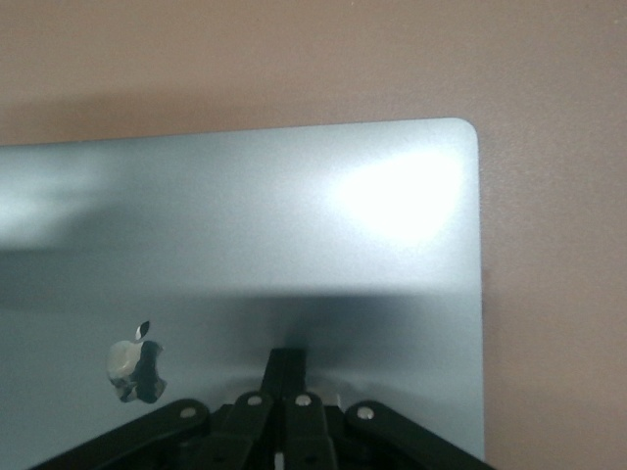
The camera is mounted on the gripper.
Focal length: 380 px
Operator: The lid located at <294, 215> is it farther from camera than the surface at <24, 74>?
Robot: no
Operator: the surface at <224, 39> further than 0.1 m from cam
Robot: yes
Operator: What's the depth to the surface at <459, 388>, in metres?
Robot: 0.149 m
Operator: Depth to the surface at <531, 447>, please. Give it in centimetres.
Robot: 15.3 cm
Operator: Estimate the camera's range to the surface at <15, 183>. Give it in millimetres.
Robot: 177 mm
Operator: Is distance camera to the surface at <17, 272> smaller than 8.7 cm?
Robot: no
